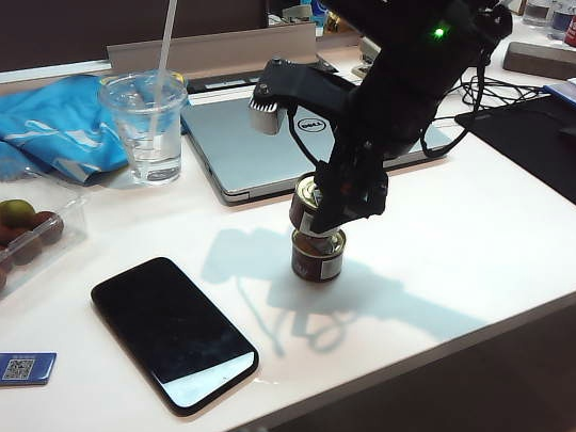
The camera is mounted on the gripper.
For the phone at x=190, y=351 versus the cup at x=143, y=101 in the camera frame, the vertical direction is down.
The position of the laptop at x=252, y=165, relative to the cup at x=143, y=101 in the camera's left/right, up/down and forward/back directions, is 11 centimeters right, 6 centimeters down and 7 centimeters forward.
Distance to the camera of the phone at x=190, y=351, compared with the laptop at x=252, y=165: closer.
